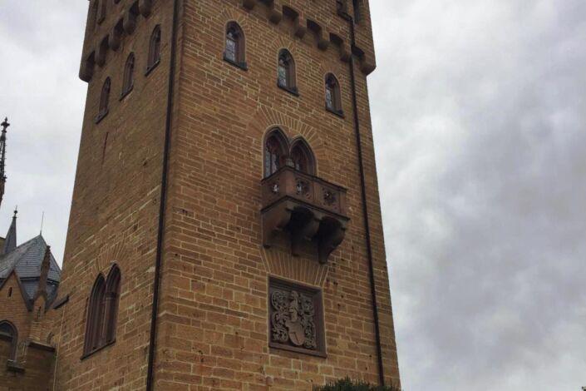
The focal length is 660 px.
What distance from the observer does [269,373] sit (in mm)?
13727

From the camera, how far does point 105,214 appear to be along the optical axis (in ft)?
55.5

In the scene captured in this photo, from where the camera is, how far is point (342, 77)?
20406mm

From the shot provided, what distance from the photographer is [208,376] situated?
41.7 ft

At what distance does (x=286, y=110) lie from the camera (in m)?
17.8

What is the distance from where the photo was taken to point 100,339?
15078 mm

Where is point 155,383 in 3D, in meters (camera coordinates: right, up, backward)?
(-2.55, -3.47, -12.30)

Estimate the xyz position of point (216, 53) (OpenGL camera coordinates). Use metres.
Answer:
(-1.95, 3.61, -16.94)

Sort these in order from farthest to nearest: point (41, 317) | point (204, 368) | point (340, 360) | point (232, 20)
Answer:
point (41, 317) → point (232, 20) → point (340, 360) → point (204, 368)

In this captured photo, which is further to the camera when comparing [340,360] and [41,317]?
[41,317]

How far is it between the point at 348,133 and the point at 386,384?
7.32 metres

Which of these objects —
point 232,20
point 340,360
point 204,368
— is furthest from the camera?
point 232,20

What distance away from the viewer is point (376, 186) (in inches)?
752

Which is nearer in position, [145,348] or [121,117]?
[145,348]

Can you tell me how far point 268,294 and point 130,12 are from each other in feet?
32.2

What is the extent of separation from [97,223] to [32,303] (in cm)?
1607

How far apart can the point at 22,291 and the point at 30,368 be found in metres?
16.6

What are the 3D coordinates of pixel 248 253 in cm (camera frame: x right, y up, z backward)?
(-98, -128, -1477)

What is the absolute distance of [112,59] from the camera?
20.3m

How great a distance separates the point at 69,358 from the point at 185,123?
250 inches

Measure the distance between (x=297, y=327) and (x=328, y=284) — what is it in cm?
158

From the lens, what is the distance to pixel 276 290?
49.3 ft

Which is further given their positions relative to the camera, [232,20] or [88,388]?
[232,20]
